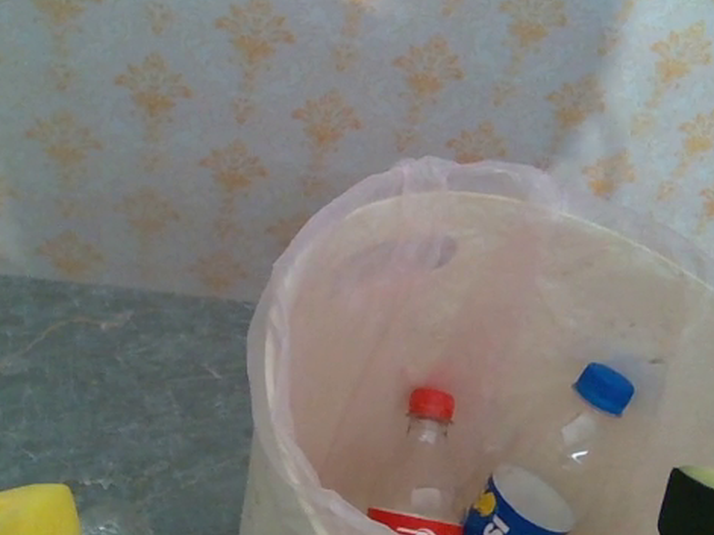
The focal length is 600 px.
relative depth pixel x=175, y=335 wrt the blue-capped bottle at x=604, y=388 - 23.7 cm
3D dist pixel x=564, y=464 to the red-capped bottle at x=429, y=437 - 8.6 cm
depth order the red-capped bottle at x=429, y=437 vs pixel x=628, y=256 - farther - the red-capped bottle at x=429, y=437
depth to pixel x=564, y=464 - 37.0 cm
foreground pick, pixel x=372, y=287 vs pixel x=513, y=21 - pixel x=372, y=287
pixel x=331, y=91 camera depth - 50.0 cm
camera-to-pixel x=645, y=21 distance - 48.8 cm
